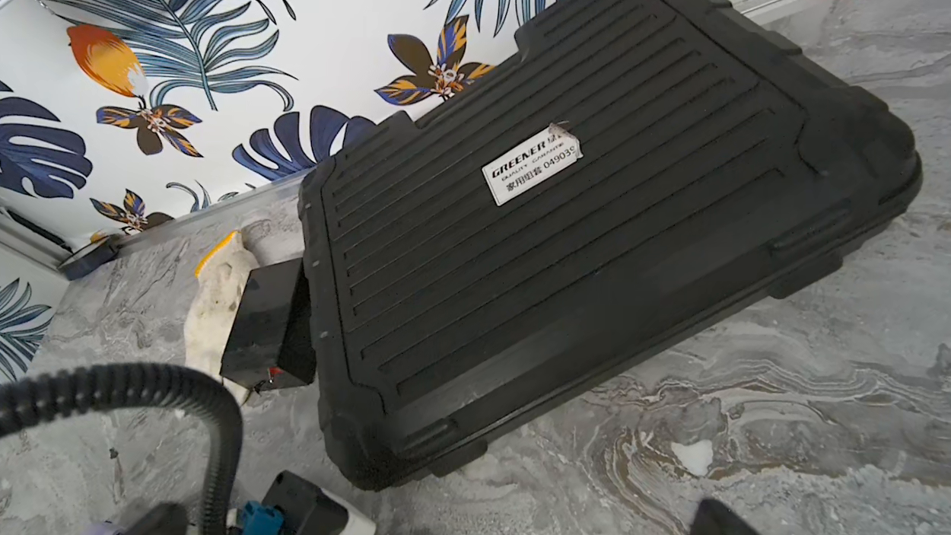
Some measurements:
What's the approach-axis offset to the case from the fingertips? roughly 23.4cm
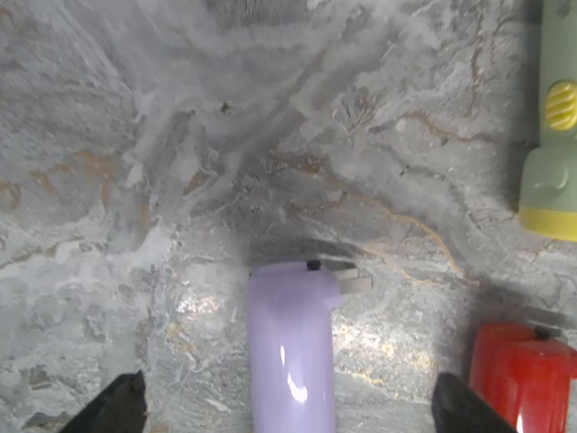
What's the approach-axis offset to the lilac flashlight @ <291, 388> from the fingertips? roughly 2.8cm
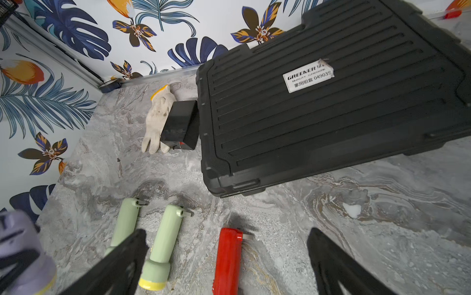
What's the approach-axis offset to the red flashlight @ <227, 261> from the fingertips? roughly 8.4cm
